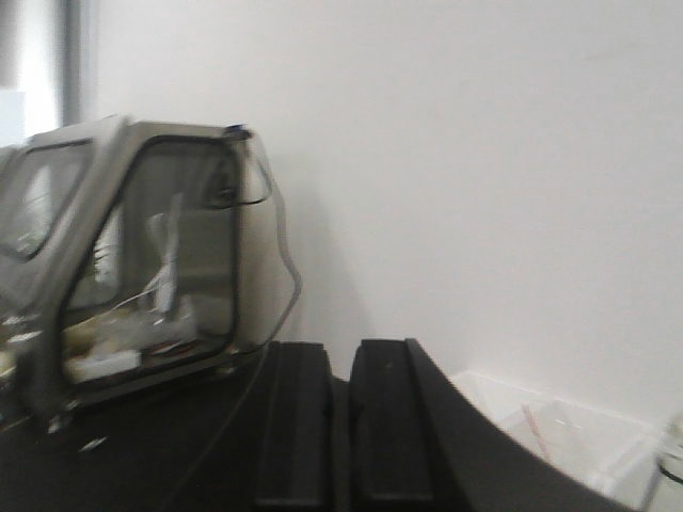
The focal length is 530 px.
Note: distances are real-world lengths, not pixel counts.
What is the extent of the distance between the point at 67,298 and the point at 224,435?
108.1 centimetres

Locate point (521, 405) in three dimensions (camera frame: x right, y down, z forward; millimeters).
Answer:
(268, 251, 799)

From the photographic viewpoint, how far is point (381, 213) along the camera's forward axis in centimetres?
110.4

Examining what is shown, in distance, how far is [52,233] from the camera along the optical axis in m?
1.065

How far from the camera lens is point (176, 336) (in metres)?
1.333

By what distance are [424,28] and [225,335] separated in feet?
2.751

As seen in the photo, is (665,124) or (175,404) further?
(175,404)

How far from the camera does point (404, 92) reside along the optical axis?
3.379 feet

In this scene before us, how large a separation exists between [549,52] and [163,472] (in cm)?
90.9

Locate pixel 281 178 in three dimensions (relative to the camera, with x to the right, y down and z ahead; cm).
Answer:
(-15.5, -15.3, 135.0)

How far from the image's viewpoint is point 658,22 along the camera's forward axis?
28.04 inches

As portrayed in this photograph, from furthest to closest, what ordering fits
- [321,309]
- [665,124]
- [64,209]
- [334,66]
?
1. [321,309]
2. [334,66]
3. [64,209]
4. [665,124]

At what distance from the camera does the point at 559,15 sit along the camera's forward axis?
0.806 metres

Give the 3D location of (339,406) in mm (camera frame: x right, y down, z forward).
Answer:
(0, 29, 92)

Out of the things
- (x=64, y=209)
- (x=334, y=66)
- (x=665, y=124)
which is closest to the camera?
(x=665, y=124)

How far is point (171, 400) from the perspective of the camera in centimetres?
116.0

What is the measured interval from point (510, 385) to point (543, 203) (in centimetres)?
31.9

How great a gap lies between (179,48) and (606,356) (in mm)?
1464

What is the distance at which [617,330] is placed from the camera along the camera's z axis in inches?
30.94

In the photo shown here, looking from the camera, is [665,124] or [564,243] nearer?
[665,124]

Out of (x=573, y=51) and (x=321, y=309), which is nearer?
(x=573, y=51)

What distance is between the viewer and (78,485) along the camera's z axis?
84.8 centimetres

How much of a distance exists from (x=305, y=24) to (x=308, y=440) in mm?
1261
